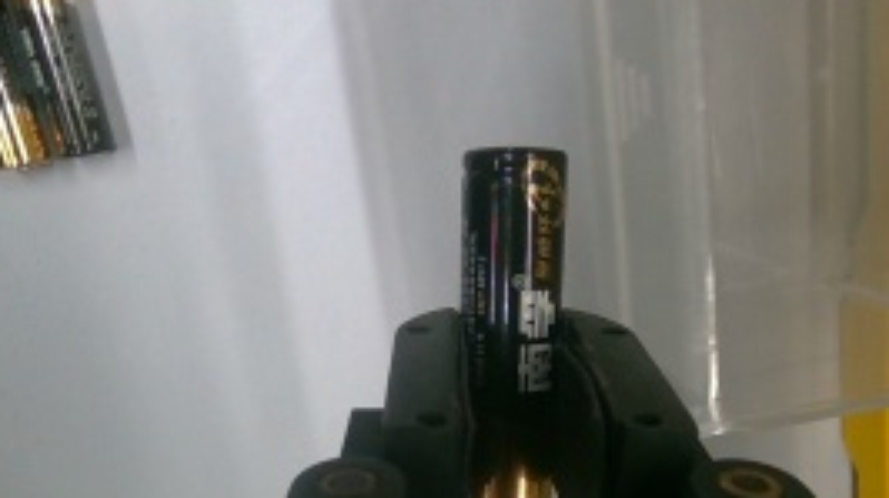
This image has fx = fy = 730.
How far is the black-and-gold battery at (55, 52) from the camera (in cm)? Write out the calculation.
Physical span ≈ 1.4 cm
Opposite edges: (27, 60), (85, 44)
Span in pixels = sqrt((85 - 27)^2 + (60 - 44)^2) = 60 px
Distance = focal length * physical span / span in pixels = 730 * 1.4 / 60 = 17.0 cm
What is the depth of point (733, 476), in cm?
7.3
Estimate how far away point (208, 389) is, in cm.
21.9
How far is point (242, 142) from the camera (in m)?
0.201
